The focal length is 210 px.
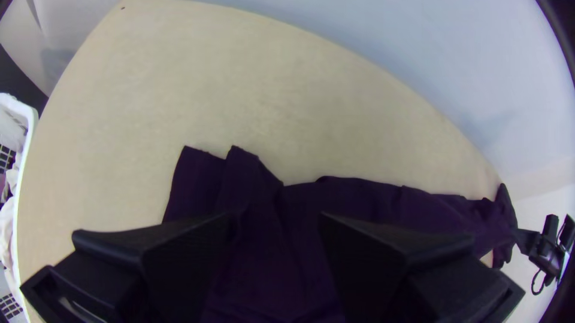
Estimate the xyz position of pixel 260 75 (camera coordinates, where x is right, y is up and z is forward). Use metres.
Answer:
(-0.013, 0.095, 0.204)

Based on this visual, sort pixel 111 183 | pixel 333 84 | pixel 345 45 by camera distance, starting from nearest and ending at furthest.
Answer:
pixel 111 183 < pixel 333 84 < pixel 345 45

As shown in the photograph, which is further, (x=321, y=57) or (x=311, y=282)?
(x=321, y=57)

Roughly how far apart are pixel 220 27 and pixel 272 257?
254 mm

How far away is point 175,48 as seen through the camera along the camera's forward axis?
0.612ft

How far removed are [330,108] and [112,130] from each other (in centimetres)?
23.0

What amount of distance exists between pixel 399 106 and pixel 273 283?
0.280 m

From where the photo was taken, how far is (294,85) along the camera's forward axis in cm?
21.1

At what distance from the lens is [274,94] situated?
0.203 meters

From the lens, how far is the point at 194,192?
0.162 metres

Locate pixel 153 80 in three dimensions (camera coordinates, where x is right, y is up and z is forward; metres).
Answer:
(-0.123, 0.087, 0.174)

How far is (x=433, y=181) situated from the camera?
24.5cm

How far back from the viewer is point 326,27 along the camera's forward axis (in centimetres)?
24.3

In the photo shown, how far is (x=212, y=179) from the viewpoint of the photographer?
0.556 feet

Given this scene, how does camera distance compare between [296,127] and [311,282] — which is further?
[296,127]

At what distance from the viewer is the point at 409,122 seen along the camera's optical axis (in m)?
0.253

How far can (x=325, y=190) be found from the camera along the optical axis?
18.9cm

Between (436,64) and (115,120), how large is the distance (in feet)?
1.483

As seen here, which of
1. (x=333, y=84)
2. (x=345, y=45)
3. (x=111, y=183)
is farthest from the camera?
(x=345, y=45)

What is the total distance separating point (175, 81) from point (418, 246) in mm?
222

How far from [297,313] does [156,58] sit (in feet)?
0.954

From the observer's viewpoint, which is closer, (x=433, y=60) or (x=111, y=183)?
(x=111, y=183)

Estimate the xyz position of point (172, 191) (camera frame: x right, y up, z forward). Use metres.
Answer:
(-0.084, -0.022, 0.159)
